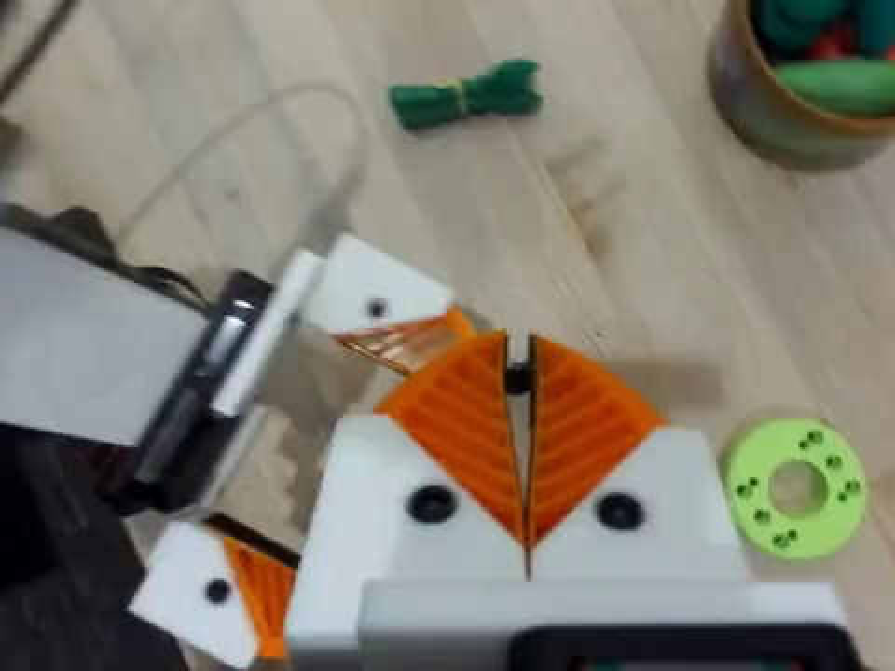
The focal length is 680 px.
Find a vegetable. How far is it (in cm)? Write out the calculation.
Pixel: (463, 90)
Edges: (391, 106), (533, 85)
Apparent size = √((533 - 391)² + (106 - 85)²) = 144 px
True size ≈ 9.4 cm
Depth = focal length × true size / apparent size = 680 × 9.4 / 144 = 44.4 cm
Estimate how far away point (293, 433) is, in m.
0.456
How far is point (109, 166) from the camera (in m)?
0.466
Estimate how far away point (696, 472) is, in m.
0.137
